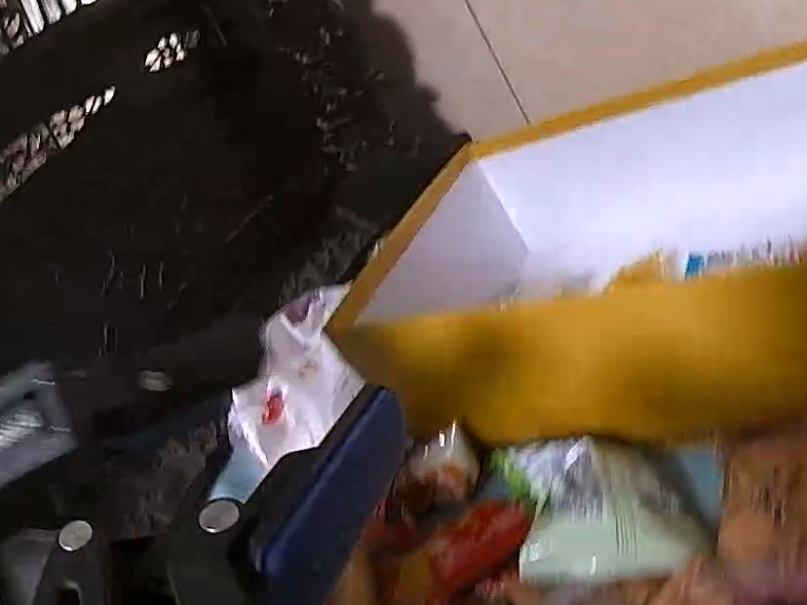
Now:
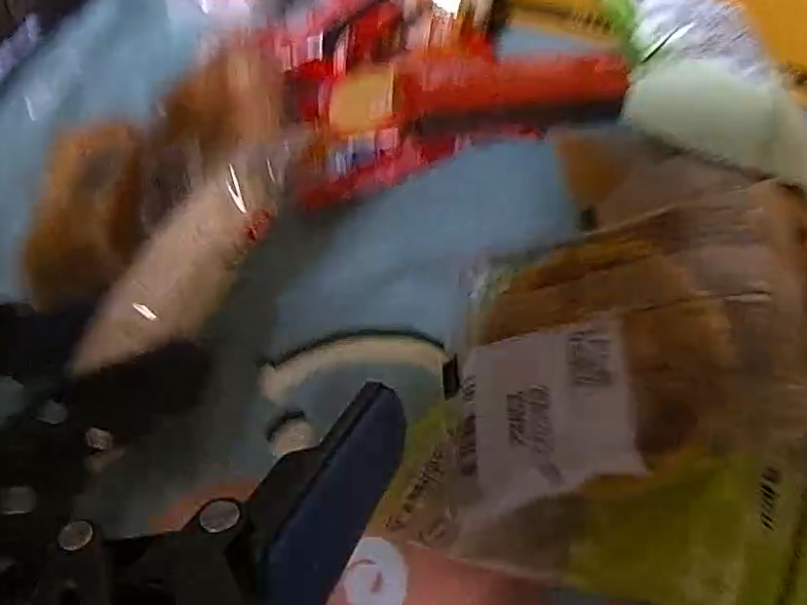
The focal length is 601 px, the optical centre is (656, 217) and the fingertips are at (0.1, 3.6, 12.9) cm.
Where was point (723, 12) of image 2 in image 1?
[579, 455]
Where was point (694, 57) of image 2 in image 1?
[561, 508]
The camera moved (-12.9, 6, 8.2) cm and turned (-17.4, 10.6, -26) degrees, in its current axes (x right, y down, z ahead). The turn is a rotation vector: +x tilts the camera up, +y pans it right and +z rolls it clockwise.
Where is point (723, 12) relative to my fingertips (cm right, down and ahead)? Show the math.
Match in image 1: (579, 455)
Lens distortion: small
Corrected for the turn = (579, 455) rotated by (17.4, -10.6, 26) degrees = (416, 193)
Disparity in x = 416 − 723 = -307 px
Pixels from centre = 416 − 656 = -240 px
Depth = (focal length × move right − pixels from centre × move ahead) ÷ disparity = (601 × (-12.9) − (-240) × 8.2) ÷ (-307) = (-7752.9 − (-1968)) ÷ (-307) = -5784.9 ÷ (-307) = 18.8 cm
Right of the camera ≈ 2.2 cm
Down from the camera ≈ -6.7 cm
Offset = (right, down, depth) − fingertips = (2.2, -6.7, 18.8) − (0.1, 3.6, 12.9) = (2.1, -10.3, 5.9) cm
Is that point where the fingertips would close? no
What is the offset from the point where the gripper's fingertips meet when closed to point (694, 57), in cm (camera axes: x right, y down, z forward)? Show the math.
Match in image 1: (561, 508)
Lens distortion: too large to triangulate
Estimated depth ≈ 15.8 cm
Right of the camera = (x − centre x) × depth ÷ focal length = (694 − 656) × 15.8 ÷ 601 = 1.0 cm
Down from the camera = (y − centre y) × depth ÷ focal length = (57 − 217) × 15.8 ÷ 601 = -4.2 cm
Offset = (right, down, depth) − fingertips = (1.0, -4.2, 15.8) − (0.1, 3.6, 12.9) = (0.9, -7.8, 2.9) cm
Is that point where the fingertips would close? no
